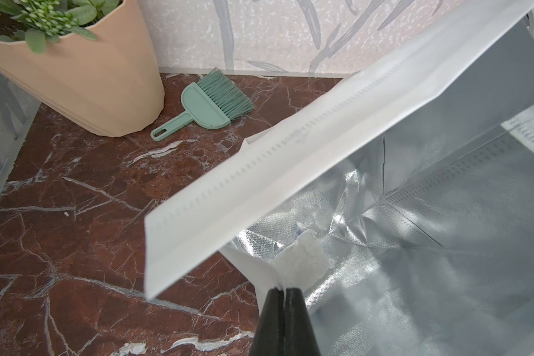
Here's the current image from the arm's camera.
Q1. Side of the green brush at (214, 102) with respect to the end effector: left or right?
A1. left

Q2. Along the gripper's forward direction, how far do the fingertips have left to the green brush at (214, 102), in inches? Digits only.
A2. 15.4

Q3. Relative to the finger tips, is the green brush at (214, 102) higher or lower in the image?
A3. higher

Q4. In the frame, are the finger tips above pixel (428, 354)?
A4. yes

